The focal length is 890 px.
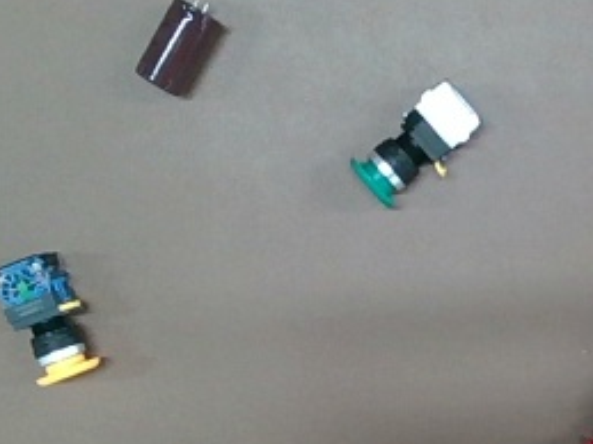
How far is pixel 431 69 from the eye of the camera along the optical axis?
1.788ft

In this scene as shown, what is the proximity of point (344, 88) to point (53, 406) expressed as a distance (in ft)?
0.92

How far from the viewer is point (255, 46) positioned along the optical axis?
1.849 feet

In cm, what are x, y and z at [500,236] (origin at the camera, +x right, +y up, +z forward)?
(12.7, -0.9, 54.5)

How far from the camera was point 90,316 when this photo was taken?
59.6cm

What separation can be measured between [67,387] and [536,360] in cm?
30.5

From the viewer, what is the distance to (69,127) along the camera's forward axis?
0.59m

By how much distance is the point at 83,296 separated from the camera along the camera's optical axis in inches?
23.44

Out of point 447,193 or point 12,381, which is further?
point 12,381

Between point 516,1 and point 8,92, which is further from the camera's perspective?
point 8,92

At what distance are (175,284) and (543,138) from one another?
250 millimetres

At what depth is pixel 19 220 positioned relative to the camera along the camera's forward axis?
599mm

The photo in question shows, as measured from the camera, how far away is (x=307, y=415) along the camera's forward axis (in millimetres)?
576

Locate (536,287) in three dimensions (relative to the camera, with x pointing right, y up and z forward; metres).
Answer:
(0.151, -0.041, 0.543)

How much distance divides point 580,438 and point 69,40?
40.5cm

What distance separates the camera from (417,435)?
0.56m

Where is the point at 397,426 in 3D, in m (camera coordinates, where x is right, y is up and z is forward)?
(0.065, -0.133, 0.566)

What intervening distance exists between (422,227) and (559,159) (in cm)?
9.5

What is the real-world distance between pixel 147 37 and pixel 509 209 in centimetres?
24.4

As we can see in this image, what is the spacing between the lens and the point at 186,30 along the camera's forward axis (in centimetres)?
54.5

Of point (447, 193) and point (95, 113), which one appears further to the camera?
point (95, 113)
